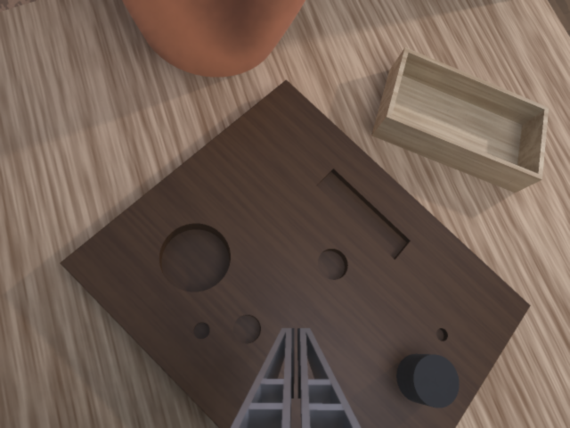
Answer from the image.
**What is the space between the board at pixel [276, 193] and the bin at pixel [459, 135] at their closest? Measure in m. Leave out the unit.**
0.02

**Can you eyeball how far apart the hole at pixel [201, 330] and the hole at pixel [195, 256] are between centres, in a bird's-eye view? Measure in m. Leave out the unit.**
0.03

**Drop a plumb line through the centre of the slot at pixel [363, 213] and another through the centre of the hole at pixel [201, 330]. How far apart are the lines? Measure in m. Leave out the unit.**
0.09

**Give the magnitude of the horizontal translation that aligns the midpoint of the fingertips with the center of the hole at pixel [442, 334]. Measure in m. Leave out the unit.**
0.08

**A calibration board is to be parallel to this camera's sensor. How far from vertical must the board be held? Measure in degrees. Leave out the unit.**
69

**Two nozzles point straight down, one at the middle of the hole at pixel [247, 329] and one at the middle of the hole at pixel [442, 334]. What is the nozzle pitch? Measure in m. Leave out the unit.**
0.09

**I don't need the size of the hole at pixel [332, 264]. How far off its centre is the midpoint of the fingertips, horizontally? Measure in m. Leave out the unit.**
0.04

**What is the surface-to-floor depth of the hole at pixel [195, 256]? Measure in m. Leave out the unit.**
0.01

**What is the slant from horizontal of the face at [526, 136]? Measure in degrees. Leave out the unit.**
90

